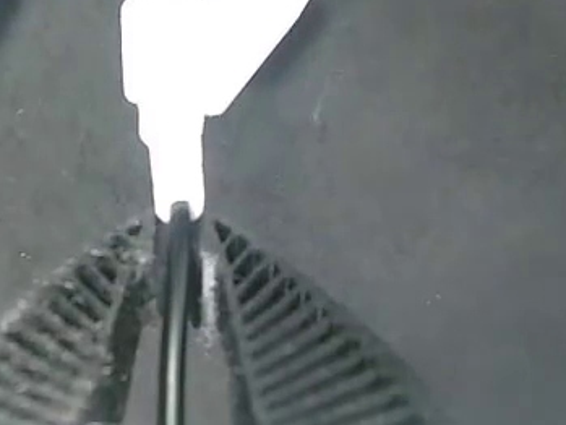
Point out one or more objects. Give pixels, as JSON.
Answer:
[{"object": "white plug", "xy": [161, 83]}]

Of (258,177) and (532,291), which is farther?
(532,291)

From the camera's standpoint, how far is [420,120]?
0.766ft

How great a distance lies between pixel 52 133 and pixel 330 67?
0.09 m

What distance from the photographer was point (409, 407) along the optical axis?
0.09 m

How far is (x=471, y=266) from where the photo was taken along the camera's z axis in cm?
25.8

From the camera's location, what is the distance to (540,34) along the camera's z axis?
0.740ft

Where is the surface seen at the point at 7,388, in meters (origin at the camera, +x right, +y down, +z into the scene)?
(-0.033, 0.021, 0.090)

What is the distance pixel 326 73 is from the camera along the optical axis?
22.4 cm

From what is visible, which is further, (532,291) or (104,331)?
(532,291)

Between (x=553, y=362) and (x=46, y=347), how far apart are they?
0.22m

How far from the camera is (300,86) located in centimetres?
22.5

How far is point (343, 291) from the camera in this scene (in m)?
0.26

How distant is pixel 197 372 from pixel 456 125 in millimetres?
120

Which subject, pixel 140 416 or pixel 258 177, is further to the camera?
pixel 140 416

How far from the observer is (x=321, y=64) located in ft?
0.73

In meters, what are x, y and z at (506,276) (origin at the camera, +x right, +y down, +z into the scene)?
(0.075, 0.021, 0.261)
